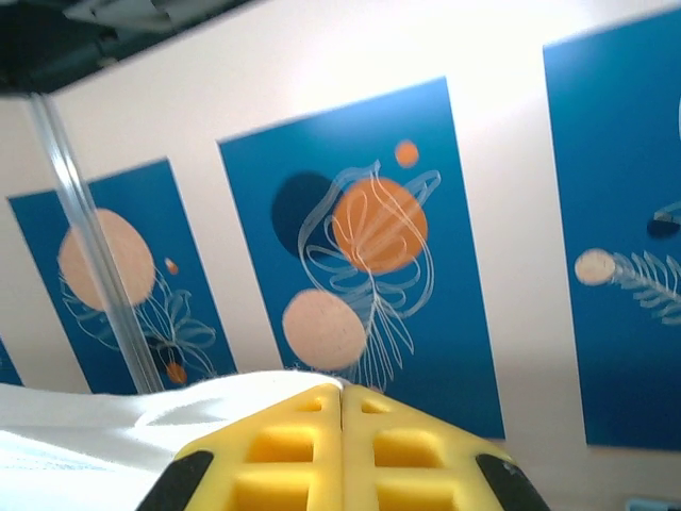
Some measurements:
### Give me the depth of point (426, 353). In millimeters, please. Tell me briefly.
Along the camera's viewing axis, point (426, 353) is 732 millimeters out.

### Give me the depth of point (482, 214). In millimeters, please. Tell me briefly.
In this image, the depth of point (482, 214) is roughly 625 millimeters.

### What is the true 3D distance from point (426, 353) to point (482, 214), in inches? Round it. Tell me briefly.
The segment joining point (426, 353) and point (482, 214) has a length of 10 inches.

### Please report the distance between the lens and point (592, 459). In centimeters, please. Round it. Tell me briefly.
Point (592, 459) is at a depth of 68 centimeters.

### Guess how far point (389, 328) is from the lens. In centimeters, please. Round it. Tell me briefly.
The distance from the camera to point (389, 328) is 74 centimeters.

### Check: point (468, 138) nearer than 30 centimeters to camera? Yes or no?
no

